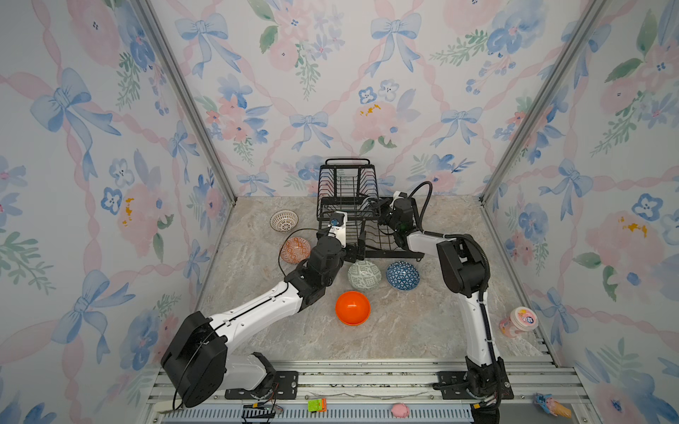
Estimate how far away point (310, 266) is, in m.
0.61
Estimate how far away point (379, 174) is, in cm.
116.6
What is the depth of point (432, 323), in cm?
87.0
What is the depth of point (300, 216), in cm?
116.2
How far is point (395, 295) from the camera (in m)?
0.93
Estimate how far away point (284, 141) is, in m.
1.04
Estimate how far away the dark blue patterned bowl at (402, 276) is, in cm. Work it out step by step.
Edge pixels: (402, 261), (402, 291)
True size ≈ 10.5 cm
Size in the image = 291 - 261 = 30 px
Focal length ≈ 260 px
Depth = focal length × true size / size in the image = 260 × 10.5 / 30 = 91.0 cm
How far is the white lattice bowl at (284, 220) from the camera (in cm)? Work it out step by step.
Edge pixels: (270, 220), (298, 220)
True size ≈ 11.7 cm
Size in the image = 298 - 270 = 28 px
Depth = focal length × true size / size in the image = 260 × 11.7 / 28 = 108.6 cm
